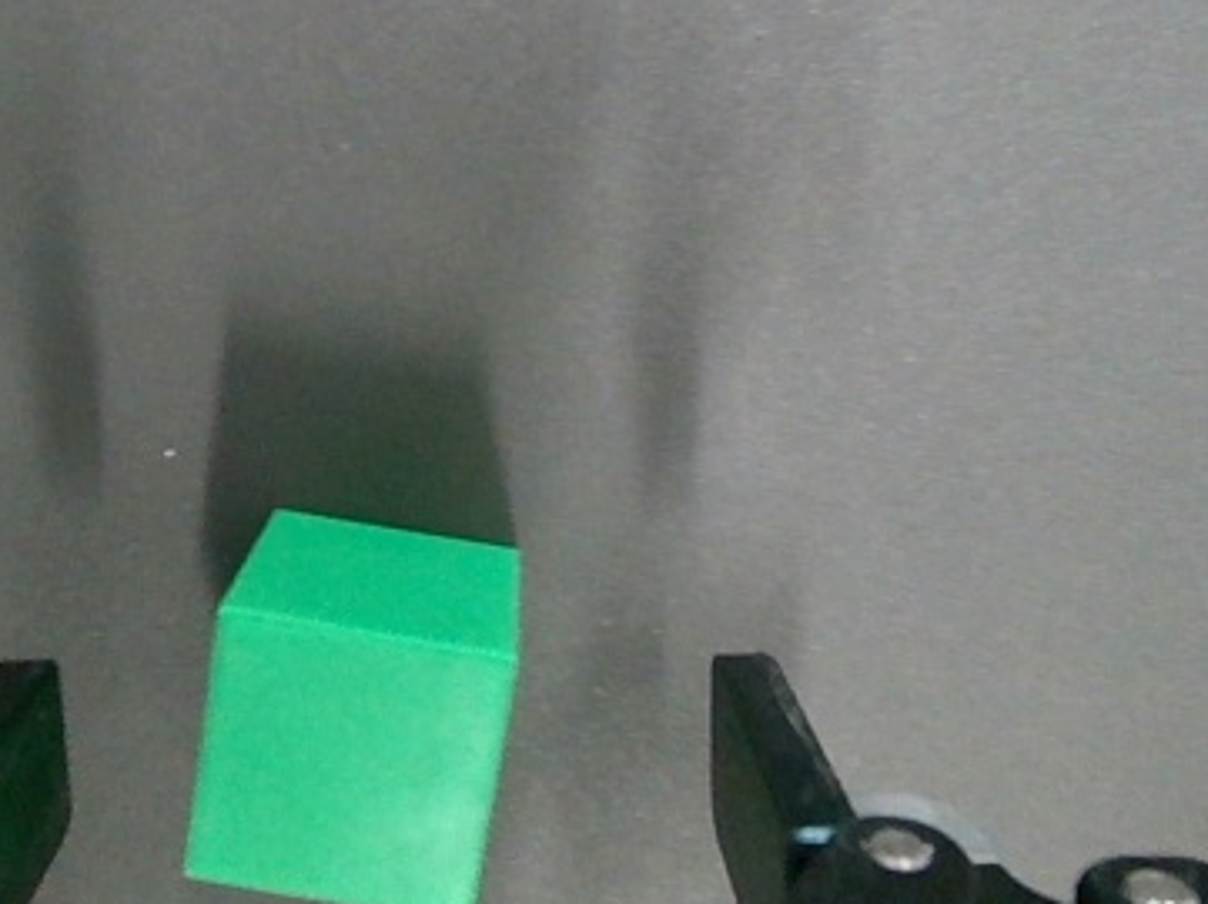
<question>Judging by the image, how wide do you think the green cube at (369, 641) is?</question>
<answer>Around 3.4 cm</answer>
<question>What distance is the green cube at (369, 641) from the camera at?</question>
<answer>Around 14.8 cm</answer>
